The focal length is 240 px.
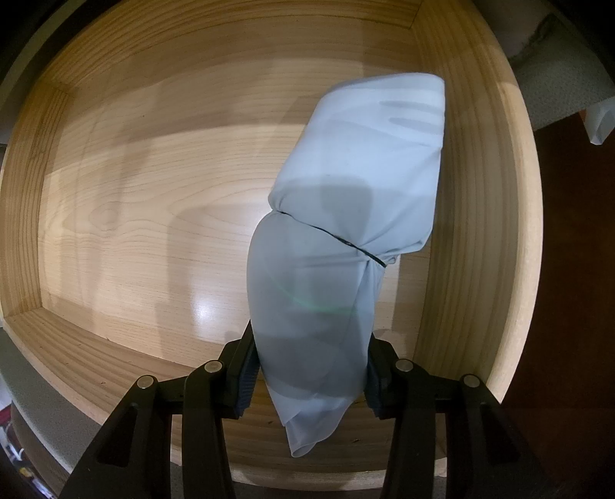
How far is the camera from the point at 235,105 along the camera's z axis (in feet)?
0.375

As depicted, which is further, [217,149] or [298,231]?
[217,149]

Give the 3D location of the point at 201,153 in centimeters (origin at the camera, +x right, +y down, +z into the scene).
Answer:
(-6.2, -6.4, 11.9)

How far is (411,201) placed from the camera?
75mm

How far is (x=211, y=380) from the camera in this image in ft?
0.220

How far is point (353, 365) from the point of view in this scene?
0.080 metres

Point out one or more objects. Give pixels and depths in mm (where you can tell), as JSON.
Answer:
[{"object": "light blue underwear roll", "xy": [346, 230], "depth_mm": 77}, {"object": "wooden drawer", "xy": [481, 192]}]

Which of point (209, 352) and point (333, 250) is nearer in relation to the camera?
point (333, 250)

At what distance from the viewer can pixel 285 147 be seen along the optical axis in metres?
0.117

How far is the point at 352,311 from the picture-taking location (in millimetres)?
78

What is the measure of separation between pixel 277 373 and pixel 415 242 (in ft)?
0.240

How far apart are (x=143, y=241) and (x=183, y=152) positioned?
0.204 feet

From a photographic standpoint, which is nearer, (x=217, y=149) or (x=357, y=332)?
(x=357, y=332)

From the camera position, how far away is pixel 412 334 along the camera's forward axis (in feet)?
0.436

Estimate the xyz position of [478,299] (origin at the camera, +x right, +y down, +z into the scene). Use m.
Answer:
(0.073, 0.016, 0.080)

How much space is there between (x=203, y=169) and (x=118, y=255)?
0.296ft

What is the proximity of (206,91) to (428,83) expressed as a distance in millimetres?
129

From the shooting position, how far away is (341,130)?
75 mm
